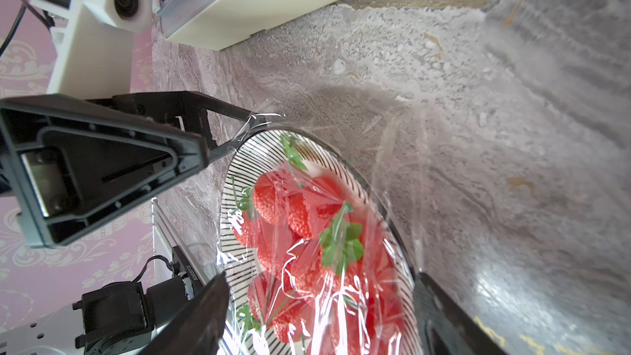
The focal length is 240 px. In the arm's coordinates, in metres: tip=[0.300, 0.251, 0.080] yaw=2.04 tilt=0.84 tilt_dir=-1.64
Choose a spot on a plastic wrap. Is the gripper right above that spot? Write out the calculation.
Plastic wrap: at (313, 260)
Spot straight below the gripper: (357, 262)
Gap right in the picture ≈ -0.028 m
Gap up in the picture ≈ -0.009 m
Picture right, in the arm's axes = (cos(yaw), sin(yaw)) = (cos(2.04), sin(2.04)) = (-0.452, 0.892)
Picture up, in the arm's axes = (-sin(yaw), cos(yaw)) = (-0.892, -0.452)
Move = gap right × picture right + gap up × picture up = -0.028 × (-0.452, 0.892) + (-0.009) × (-0.892, -0.452) = (0.021, -0.021) m
New position = tip + move = (0.300, 0.251) + (0.021, -0.021) = (0.321, 0.230) m
Distance to move = √(0.021² + (-0.021)²) = 0.030 m
Lined up (within 0.02 m)? 0.030 ≥ 0.02, so no
